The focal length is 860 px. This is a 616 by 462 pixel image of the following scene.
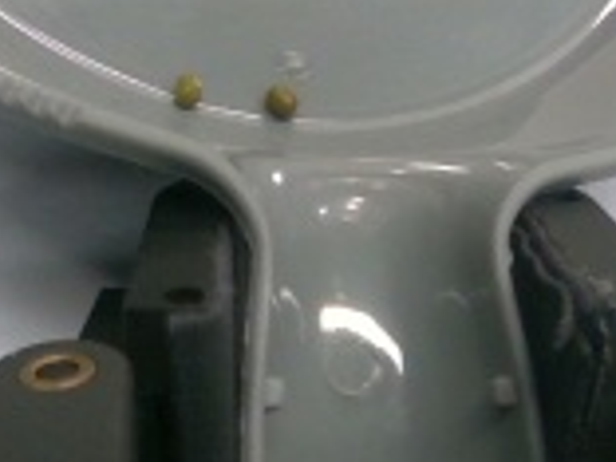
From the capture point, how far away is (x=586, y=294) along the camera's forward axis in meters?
0.079

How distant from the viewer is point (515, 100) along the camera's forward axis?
0.128 metres

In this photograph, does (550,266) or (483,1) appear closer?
(550,266)

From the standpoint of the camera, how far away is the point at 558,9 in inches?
5.55

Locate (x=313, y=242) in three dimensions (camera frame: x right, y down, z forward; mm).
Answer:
(1, 2, 98)

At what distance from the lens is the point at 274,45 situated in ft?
0.417

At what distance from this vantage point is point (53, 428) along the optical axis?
0.065m

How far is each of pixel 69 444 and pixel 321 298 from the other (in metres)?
0.036

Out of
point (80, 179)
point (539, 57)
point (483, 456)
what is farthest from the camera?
point (539, 57)

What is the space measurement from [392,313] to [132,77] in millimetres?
53

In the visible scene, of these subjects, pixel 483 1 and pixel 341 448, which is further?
pixel 483 1

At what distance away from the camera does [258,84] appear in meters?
0.125

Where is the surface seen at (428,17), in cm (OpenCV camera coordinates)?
(1.8, -3.2, 13.3)

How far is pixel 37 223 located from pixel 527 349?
0.064 metres

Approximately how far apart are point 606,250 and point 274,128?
0.172 ft

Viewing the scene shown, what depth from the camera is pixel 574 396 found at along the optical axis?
78 millimetres

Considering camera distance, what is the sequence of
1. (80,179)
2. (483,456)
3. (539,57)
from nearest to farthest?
(483,456) → (80,179) → (539,57)

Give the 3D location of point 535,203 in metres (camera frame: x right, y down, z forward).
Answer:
(0.025, -0.003, 0.097)

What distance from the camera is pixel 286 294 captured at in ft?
0.306

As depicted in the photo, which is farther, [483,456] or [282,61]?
[282,61]

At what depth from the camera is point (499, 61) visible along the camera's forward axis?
134 mm

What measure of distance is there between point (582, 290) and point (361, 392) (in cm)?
2.4

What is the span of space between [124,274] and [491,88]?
6.1cm
